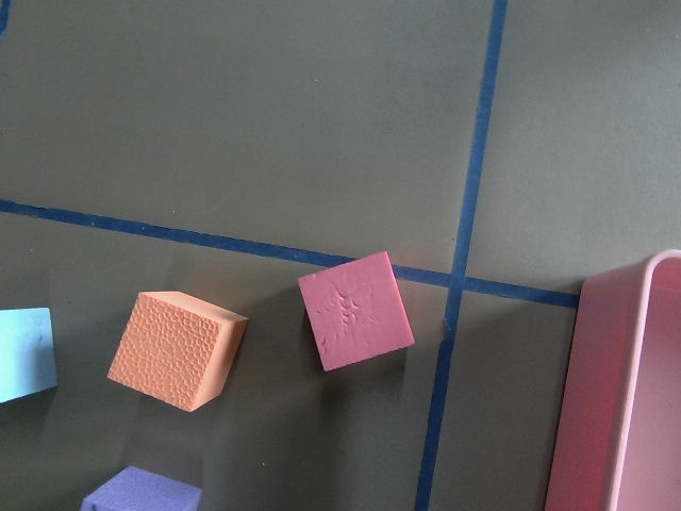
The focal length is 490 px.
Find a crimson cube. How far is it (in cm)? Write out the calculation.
Pixel: (354, 325)
Edges: (341, 264), (370, 358)
Size in pixels = √((370 − 341)² + (358 − 264)²) = 98 px
Real size ≈ 6.2 cm
Depth = focal length × real size / size in pixels = 490 × 6.2 / 98 = 31.0 cm
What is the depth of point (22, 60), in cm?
40.3
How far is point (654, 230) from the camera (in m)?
0.35
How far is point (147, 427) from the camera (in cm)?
37.5
